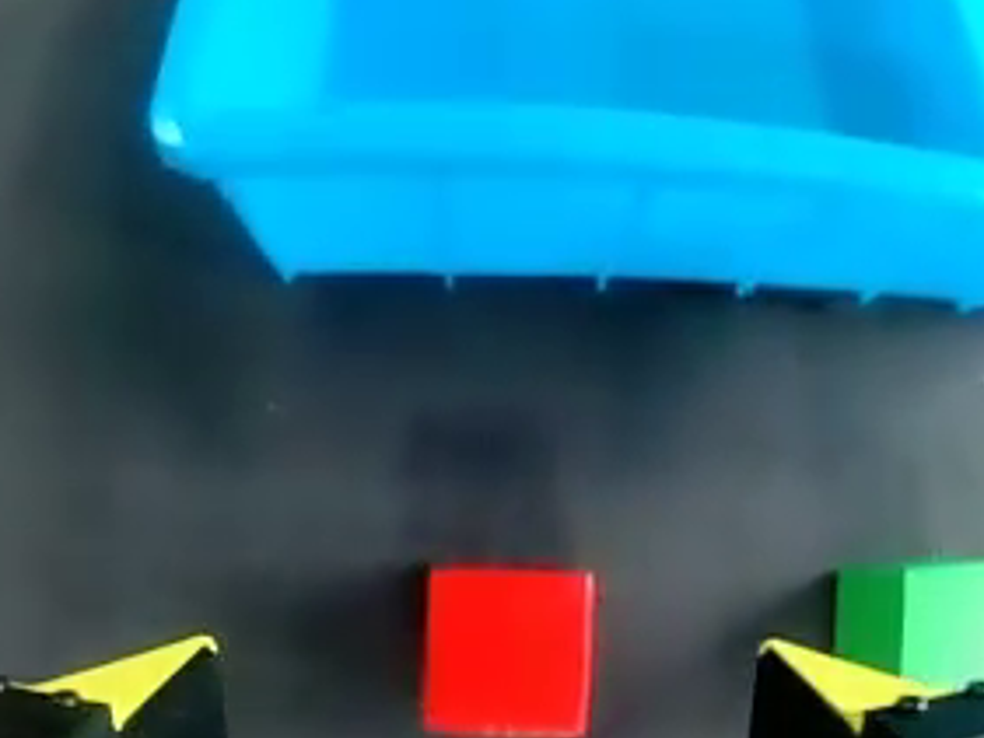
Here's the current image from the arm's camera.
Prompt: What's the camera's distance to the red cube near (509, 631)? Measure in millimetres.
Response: 125

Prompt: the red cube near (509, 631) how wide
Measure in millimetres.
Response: 29

